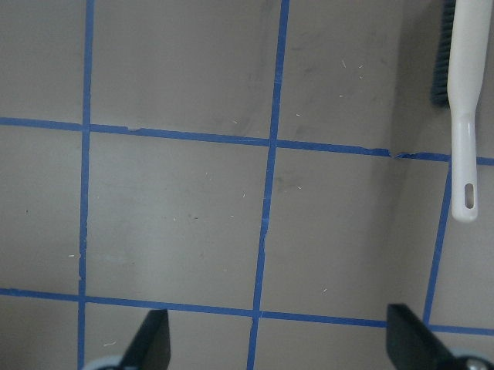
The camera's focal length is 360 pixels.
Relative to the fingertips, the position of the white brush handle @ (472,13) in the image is higher.
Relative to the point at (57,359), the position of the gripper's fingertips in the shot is higher.
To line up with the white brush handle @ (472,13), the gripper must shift right.
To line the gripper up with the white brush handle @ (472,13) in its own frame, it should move 9.0 inches to the right and 8.7 inches up.
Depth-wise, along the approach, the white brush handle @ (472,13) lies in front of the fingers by 10.0 inches.
